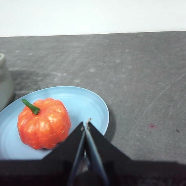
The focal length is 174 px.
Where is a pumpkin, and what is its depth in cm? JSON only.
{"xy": [44, 122], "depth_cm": 24.3}
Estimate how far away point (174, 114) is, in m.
0.302
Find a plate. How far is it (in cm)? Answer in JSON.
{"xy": [86, 105], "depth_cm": 34.1}
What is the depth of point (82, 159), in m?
0.115
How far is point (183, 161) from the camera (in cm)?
23.0
